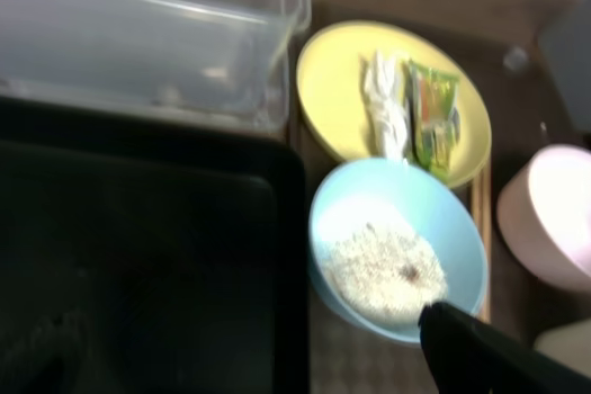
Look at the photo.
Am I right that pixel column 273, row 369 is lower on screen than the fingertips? yes
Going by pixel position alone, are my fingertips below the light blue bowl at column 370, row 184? yes
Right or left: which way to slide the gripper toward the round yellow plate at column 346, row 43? right
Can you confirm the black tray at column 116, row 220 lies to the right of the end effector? no
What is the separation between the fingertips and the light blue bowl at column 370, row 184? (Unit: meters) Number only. 0.201
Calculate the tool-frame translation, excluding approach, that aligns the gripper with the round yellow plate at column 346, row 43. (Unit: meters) right: 0.091 and up: 0.047
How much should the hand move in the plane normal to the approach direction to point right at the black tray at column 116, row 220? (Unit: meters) left: 0.091 and down: 0.052
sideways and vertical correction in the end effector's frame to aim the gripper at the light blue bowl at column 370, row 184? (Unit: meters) right: 0.088 and down: 0.042
